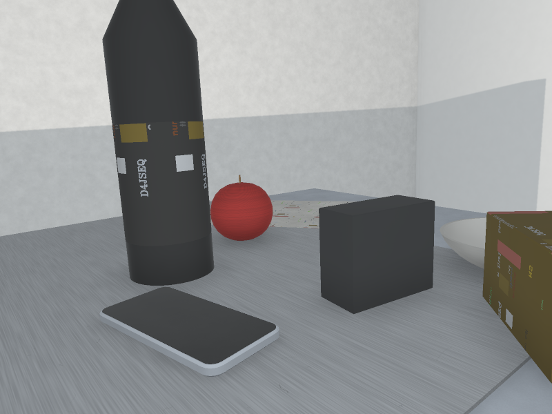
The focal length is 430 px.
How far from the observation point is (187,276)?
0.42 metres

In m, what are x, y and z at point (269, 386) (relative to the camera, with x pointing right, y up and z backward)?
(-0.004, -0.104, -0.247)

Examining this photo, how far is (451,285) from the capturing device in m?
0.38

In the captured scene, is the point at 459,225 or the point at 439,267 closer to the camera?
the point at 439,267

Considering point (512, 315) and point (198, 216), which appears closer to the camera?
point (512, 315)

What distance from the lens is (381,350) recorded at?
28.0cm

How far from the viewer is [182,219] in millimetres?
408

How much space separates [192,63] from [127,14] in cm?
6.7

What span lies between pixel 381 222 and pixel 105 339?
0.738 feet

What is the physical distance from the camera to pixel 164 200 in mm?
399

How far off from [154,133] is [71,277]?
18.6 centimetres

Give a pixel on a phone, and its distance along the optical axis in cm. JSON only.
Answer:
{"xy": [191, 329], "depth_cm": 30.3}

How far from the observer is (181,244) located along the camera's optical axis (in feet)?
1.35

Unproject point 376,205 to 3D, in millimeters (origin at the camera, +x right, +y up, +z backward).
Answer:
(83, 1, -354)

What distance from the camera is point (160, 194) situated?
1.304 feet

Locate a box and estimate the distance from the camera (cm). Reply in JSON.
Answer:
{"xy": [376, 250], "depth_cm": 33.6}

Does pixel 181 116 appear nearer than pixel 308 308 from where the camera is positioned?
No

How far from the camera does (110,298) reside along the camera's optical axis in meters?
0.39

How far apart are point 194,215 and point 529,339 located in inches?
11.45
